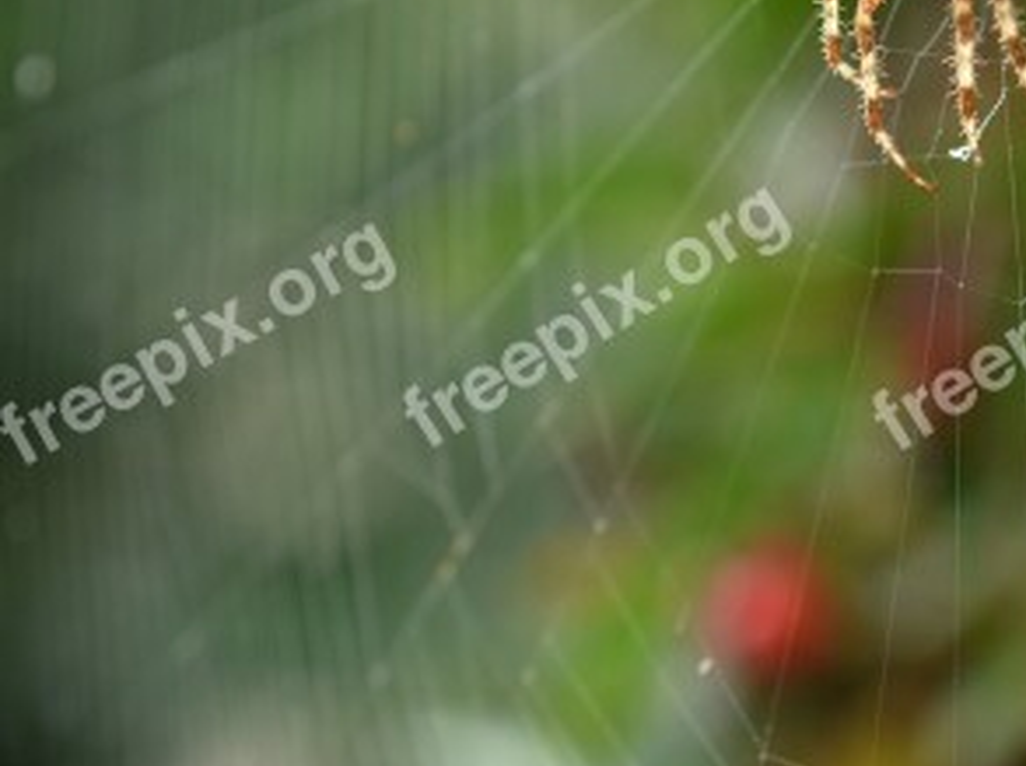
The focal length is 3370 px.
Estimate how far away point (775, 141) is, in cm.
31.0
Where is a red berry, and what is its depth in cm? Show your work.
Position in the image: (772, 613)
Opposite edges: (723, 564), (824, 666)
Span in the image = √((824 − 723)² + (666 − 564)²) = 144 px
True span ≈ 1.2 cm
Distance from the camera = focal length × true span ÷ span in the image = 3370 × 1.2 ÷ 144 = 28.1 cm
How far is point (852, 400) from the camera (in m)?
0.290
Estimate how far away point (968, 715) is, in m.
0.272
